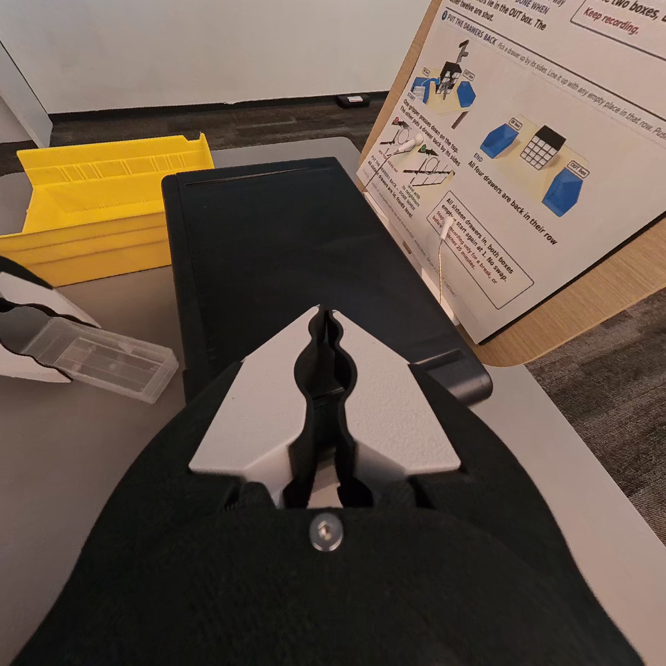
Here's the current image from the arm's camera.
camera-to-spot at pixel <236, 565> distance: 4.6 centimeters
the spot at pixel <397, 180>-the spot at pixel <55, 98> closer to camera: The spot at pixel <397, 180>
the spot at pixel <654, 660>/the spot at pixel <449, 471> closer to camera: The spot at pixel <449, 471>
the spot at pixel <162, 104> z distance from camera: 221.4 centimeters
the spot at pixel <416, 634> range from camera: 4.0 centimeters
